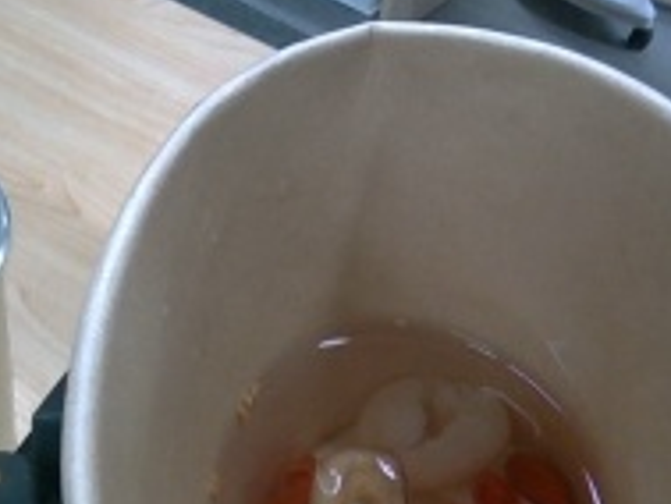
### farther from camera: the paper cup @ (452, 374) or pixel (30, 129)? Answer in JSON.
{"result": "pixel (30, 129)"}

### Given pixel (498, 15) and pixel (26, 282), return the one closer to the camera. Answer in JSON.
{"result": "pixel (26, 282)"}

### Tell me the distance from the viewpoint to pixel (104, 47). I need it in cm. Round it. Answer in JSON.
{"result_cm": 46}

